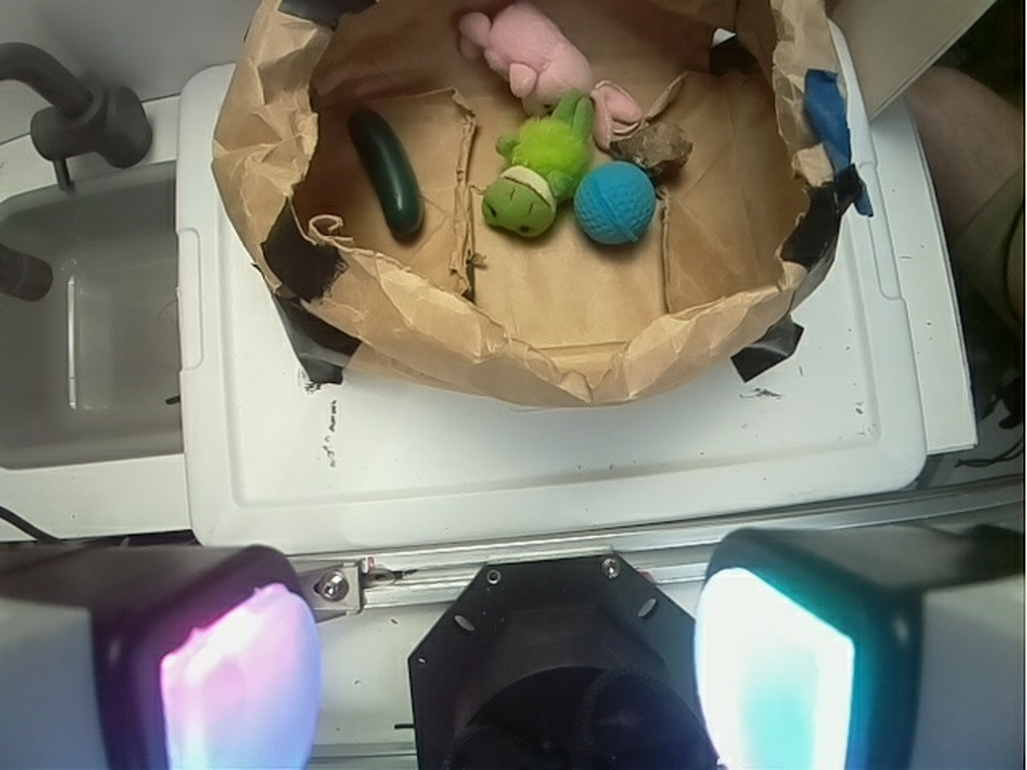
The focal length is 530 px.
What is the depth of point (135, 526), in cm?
29.9
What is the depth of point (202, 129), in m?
0.31
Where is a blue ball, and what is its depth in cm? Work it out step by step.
Pixel: (615, 199)
Opposite edges: (615, 162), (615, 244)
Apparent size = 244 − 162 = 82 px
Physical size ≈ 4.0 cm
Distance = focal length × physical size / apparent size = 530 × 4.0 / 82 = 25.9 cm
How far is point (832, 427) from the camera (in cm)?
28.2
